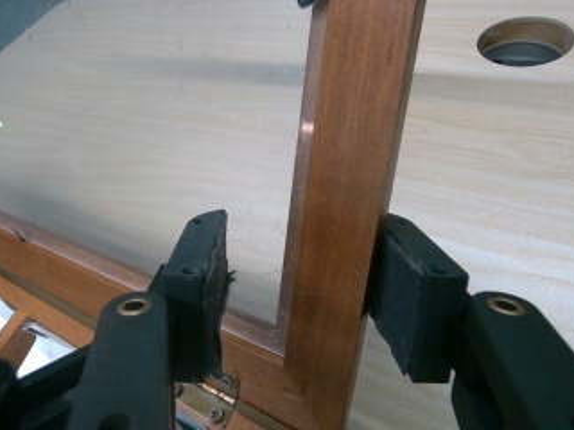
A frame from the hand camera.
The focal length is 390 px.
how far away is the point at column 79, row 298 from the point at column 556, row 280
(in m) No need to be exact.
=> They're about 0.19 metres apart.
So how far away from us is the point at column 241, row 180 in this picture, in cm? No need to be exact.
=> Its depth is about 22 centimetres.
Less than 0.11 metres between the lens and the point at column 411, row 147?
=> Nope.
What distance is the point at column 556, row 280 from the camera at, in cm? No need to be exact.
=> It's about 16 centimetres away.
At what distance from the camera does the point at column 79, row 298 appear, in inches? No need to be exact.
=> Maybe 6 inches.
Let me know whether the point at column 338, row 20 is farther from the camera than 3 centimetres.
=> Yep.
